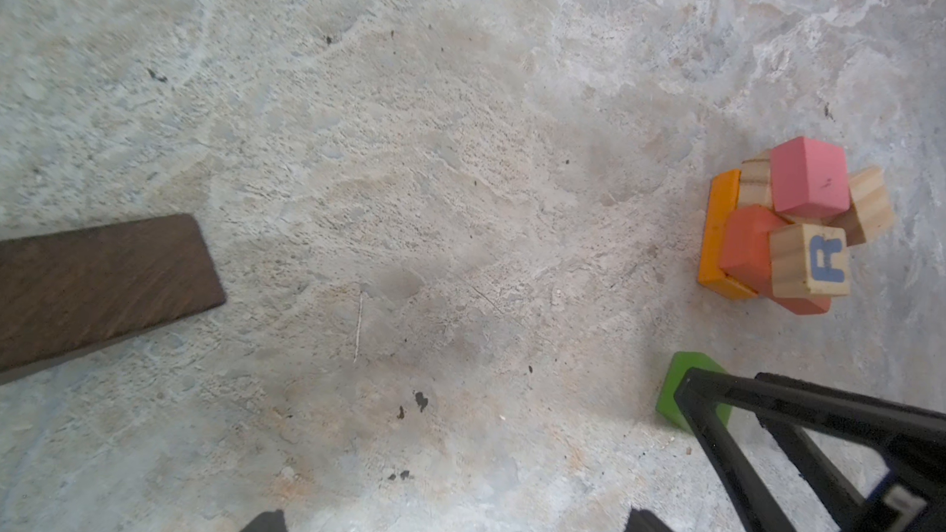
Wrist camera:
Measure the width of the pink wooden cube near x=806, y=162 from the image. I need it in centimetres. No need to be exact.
I'd say 3 centimetres.
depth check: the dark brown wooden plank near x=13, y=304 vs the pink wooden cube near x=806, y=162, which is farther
The pink wooden cube is the more distant one.
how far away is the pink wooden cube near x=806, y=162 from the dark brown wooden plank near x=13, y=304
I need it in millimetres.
286 millimetres or so.
